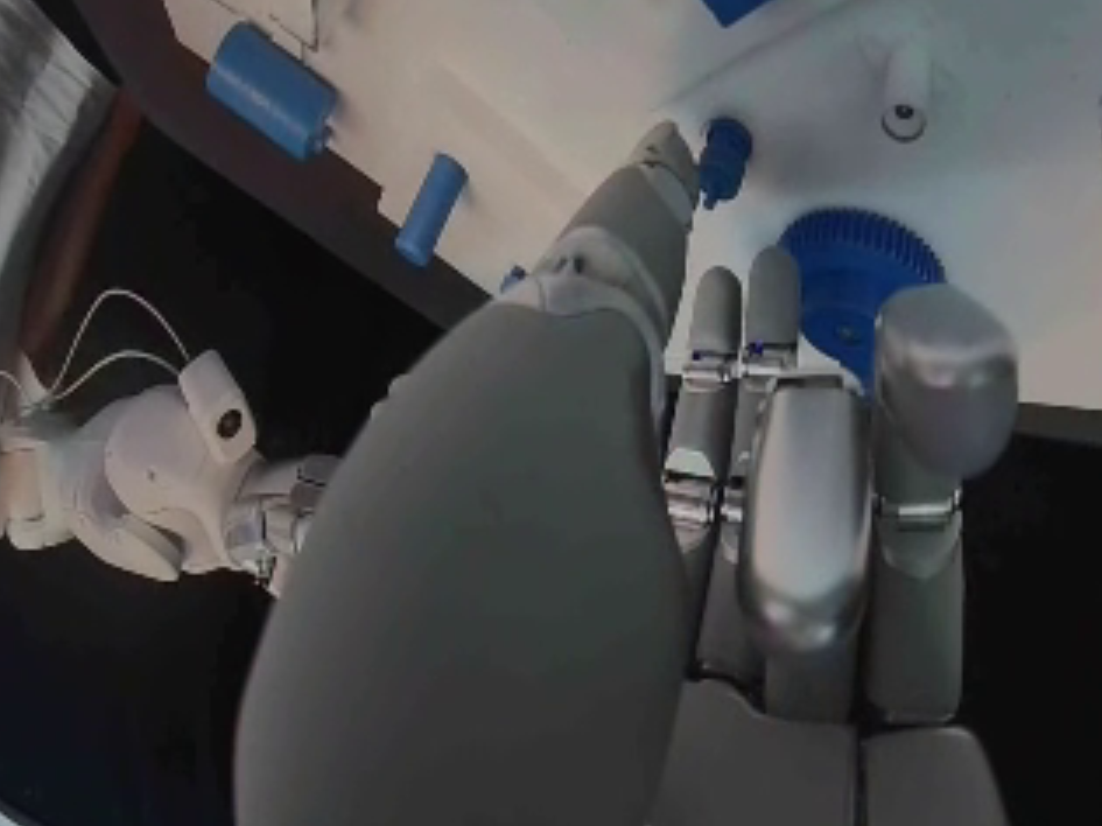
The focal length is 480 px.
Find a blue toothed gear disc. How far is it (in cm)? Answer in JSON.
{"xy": [869, 281], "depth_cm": 13.0}
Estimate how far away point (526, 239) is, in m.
0.227
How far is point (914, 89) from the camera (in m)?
0.078
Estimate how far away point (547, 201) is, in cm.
18.8
